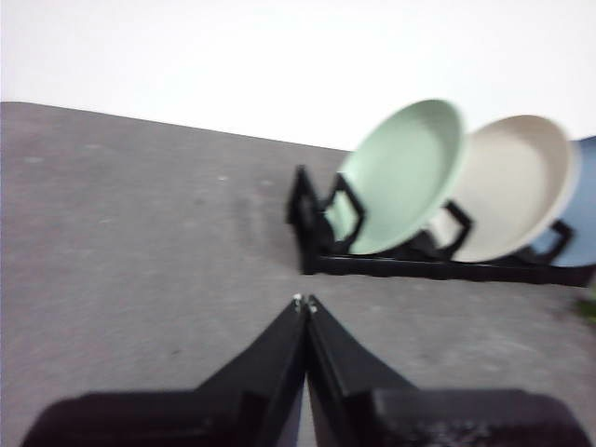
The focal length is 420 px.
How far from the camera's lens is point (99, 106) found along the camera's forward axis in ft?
2.326

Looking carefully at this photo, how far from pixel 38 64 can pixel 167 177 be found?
303 mm

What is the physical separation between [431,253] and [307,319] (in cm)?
42.7

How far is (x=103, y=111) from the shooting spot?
71.5 cm

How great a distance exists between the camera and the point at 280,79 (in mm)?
747

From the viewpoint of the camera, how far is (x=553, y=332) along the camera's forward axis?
462 mm

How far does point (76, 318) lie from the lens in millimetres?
338

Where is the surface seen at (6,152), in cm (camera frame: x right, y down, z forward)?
(-38.0, -9.2, 54.0)

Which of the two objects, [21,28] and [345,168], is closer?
[345,168]

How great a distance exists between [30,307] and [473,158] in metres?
0.533

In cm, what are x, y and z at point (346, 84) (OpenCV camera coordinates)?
(7.7, -25.6, 77.5)

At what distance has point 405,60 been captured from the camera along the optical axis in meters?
0.770

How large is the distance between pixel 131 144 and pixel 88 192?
0.538 feet

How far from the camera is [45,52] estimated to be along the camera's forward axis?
0.652 m

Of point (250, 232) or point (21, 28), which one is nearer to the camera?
point (250, 232)

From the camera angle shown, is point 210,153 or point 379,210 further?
point 210,153

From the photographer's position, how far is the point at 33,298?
0.345 m
